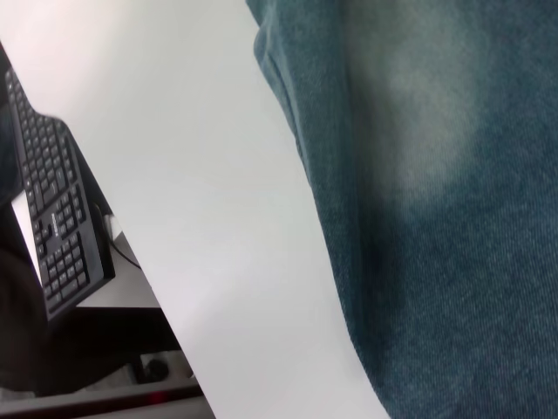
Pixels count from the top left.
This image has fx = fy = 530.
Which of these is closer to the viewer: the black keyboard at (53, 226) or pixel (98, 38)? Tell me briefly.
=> Looks like pixel (98, 38).
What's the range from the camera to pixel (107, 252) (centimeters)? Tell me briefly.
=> About 65.9 cm.
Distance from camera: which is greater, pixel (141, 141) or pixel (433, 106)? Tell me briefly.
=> The more distant is pixel (141, 141).
